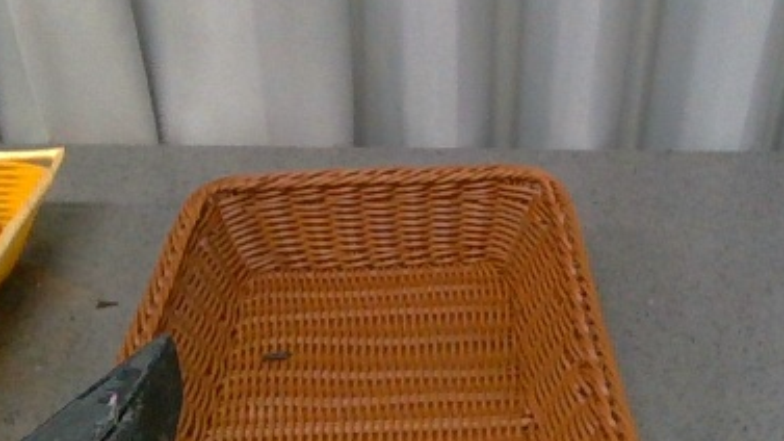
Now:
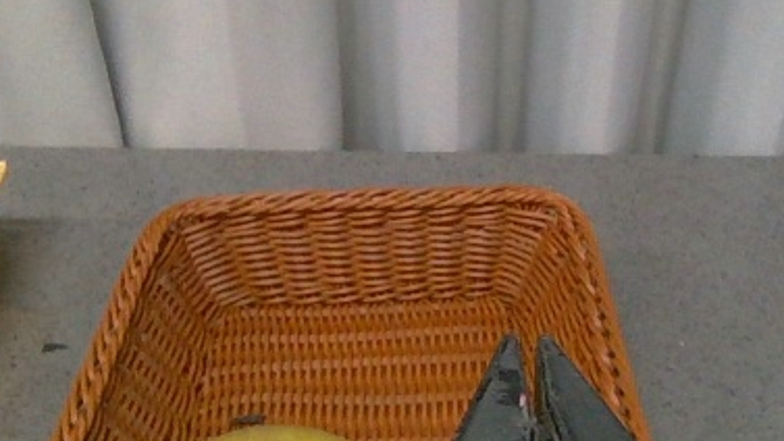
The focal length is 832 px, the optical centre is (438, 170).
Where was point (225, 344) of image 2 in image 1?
[255, 299]
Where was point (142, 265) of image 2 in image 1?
[186, 227]
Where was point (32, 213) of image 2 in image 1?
[80, 198]
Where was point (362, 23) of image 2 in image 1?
[373, 32]
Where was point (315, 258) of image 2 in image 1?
[332, 228]
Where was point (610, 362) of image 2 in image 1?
[582, 300]
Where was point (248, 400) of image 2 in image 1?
[276, 342]
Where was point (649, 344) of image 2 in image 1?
[622, 301]
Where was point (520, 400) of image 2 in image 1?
on the gripper
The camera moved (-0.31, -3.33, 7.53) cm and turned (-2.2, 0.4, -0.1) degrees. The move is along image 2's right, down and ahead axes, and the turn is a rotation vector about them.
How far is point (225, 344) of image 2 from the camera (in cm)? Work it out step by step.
In image 1: (255, 299)
Lens distortion: small
With the camera's turn undone = (255, 299) rotated by (2.2, -0.4, 0.1) degrees = (250, 266)
Parallax in y = 266 - 344 = -78 px
Pixels from centre = 266 - 170 = 96 px
Depth = (focal length * move down - pixels from centre * move ahead) / parallax = (832 * (-3.33) - 96 * 7.53) / (-78) = (-2770.56 - 722.88) / (-78) = -3493.44 / (-78) = 44.8 cm
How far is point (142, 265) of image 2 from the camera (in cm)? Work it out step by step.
In image 1: (186, 227)
Lens distortion: small
With the camera's turn undone = (186, 227) rotated by (2.2, -0.4, 0.1) degrees = (180, 195)
Parallax in y = 195 - 265 = -70 px
Pixels from centre = 195 - 170 = 25 px
Depth = (focal length * move down - pixels from centre * move ahead) / parallax = (832 * (-3.33) - 25 * 7.53) / (-70) = (-2770.56 - 188.25) / (-70) = -2958.81 / (-70) = 42.3 cm
